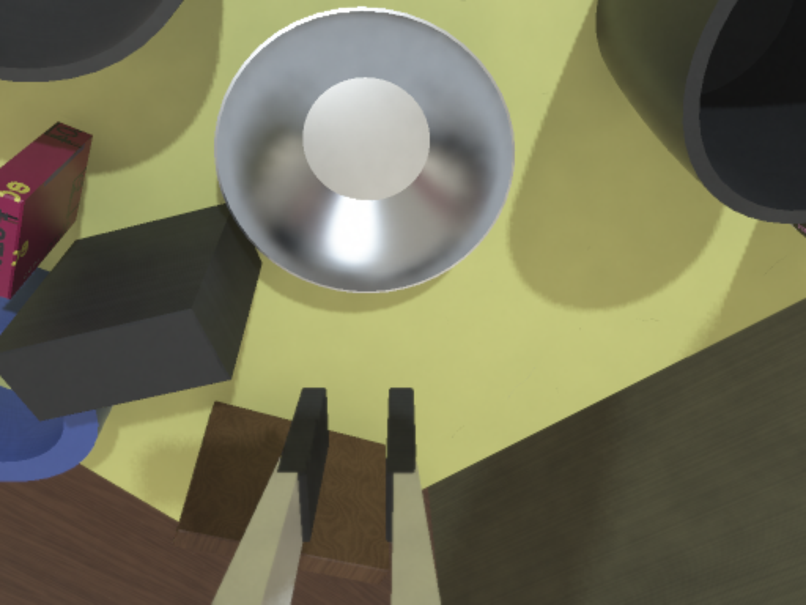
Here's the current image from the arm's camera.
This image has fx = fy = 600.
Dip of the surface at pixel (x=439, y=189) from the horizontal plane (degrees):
38
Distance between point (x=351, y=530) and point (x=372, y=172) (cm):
18.9
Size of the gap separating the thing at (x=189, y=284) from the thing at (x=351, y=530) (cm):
8.2
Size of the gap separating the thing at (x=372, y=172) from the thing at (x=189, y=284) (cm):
0.9
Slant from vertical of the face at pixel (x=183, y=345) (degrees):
90
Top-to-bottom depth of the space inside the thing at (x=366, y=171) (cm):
3.0
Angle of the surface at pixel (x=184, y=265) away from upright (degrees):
0
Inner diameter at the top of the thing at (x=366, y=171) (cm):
11.6
